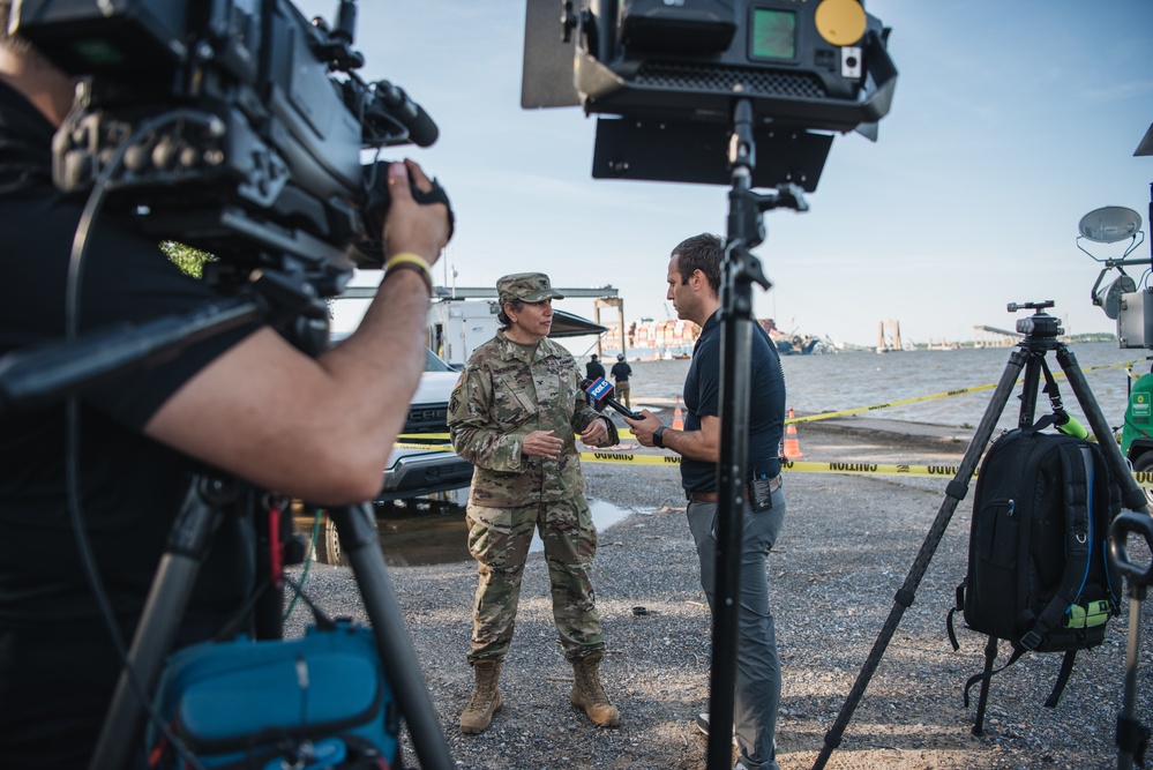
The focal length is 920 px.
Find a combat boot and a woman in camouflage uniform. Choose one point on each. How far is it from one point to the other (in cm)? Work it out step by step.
Combat boot: pixel (483, 699), depth ≈ 291.6 cm
Woman in camouflage uniform: pixel (528, 491), depth ≈ 313.1 cm
Offset in the image plane ≈ 64.7 cm
Depth offset = 313.1 − 291.6 = 21.5 cm
Distance = √(offset in the image plane² + depth offset²) = √(64.7² + 21.5²) = 68.2 cm
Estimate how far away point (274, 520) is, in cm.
145.7
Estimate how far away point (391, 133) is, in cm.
157.1
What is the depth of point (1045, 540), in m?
2.332
